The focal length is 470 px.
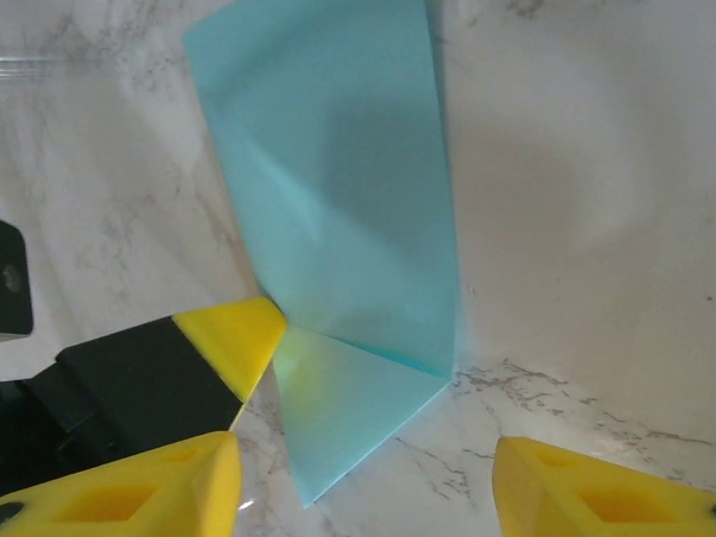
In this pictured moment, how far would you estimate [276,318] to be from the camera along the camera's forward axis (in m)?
0.173

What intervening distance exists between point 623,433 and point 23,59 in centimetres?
46.9

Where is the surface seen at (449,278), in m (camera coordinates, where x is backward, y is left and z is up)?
(-0.113, -0.022, -0.003)

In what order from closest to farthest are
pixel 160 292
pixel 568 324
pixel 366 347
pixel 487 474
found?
pixel 568 324 → pixel 487 474 → pixel 366 347 → pixel 160 292

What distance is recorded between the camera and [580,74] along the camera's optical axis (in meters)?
0.079

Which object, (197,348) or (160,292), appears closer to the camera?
(197,348)

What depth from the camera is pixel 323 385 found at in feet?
0.560

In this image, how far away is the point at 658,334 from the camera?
0.081 meters

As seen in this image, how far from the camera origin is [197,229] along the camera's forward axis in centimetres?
21.6

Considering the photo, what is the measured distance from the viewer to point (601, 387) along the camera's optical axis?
0.301 feet

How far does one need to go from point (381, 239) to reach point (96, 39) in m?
0.213

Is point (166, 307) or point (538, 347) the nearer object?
point (538, 347)

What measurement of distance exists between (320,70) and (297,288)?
7.2 cm

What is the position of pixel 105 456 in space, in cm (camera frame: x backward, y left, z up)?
(-13.8, 7.5, -5.6)

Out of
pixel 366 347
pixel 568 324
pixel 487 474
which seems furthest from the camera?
pixel 366 347

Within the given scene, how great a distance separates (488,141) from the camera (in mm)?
95

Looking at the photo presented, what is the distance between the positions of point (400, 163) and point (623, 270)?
0.055 meters

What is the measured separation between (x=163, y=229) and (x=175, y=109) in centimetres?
7.5

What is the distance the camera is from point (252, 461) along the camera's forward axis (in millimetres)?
252

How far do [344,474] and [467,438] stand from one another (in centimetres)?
7.2

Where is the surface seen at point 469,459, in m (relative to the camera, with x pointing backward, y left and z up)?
(-0.126, -0.030, -0.052)

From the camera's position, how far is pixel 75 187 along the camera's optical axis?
0.368 m

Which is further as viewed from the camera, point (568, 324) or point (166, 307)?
point (166, 307)
